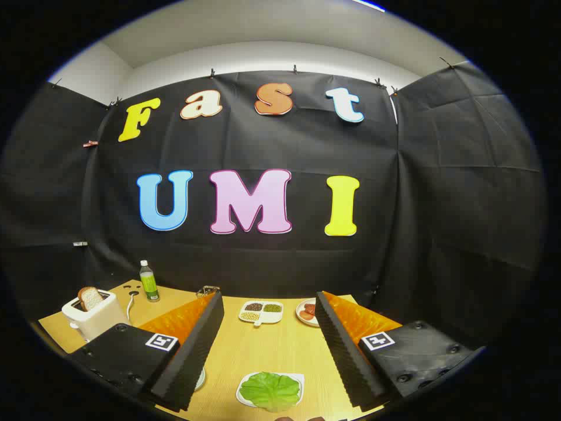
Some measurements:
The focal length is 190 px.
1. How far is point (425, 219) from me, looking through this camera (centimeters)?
Depth: 74.5 centimeters.
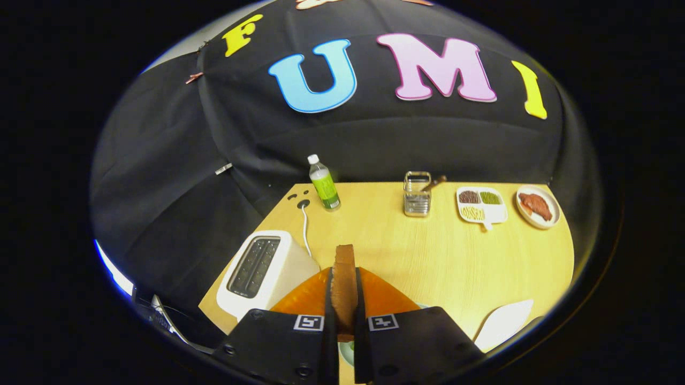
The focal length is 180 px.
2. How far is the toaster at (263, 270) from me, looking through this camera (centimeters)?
Depth: 24.2 centimeters.
